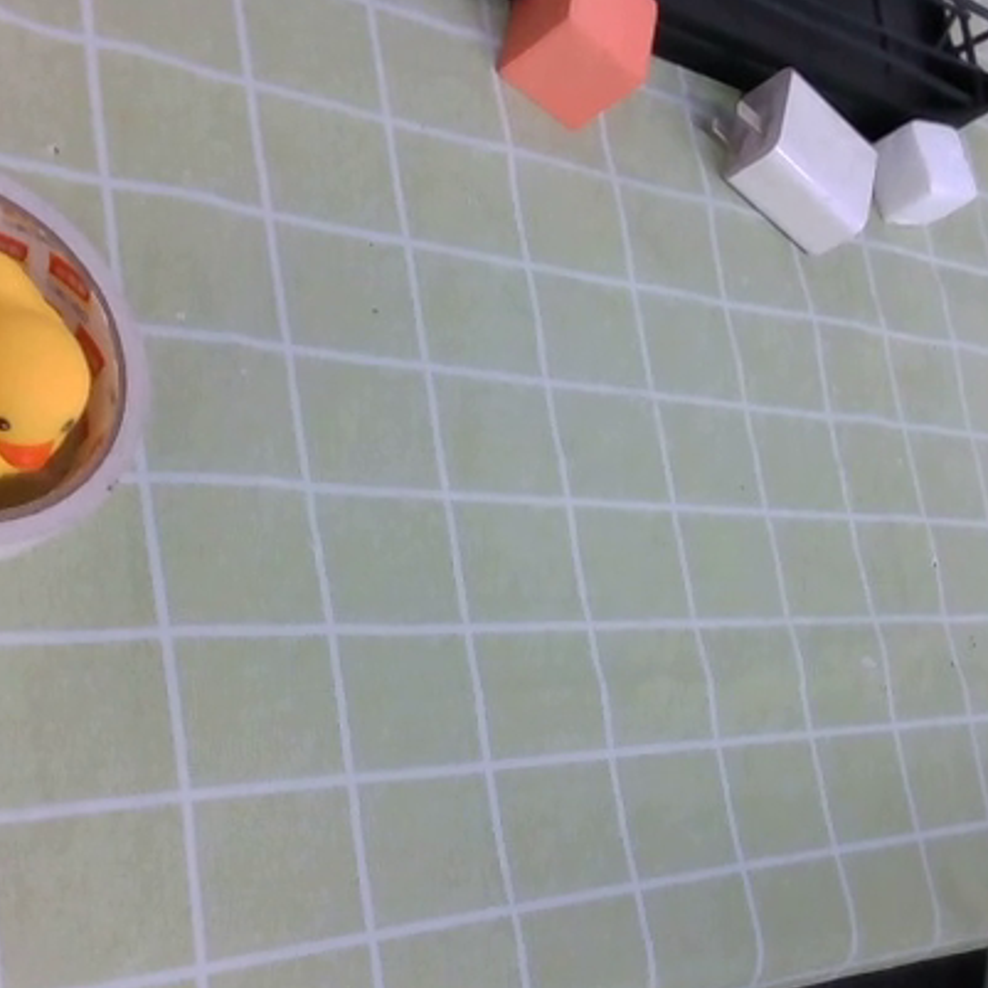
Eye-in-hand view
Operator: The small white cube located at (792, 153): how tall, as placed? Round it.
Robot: 0.03 m
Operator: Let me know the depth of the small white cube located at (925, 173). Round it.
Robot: 0.62 m
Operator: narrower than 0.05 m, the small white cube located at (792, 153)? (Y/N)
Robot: N
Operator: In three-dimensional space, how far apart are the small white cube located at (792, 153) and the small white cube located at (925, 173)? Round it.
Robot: 0.09 m
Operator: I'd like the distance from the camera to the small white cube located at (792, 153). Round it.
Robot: 0.56 m
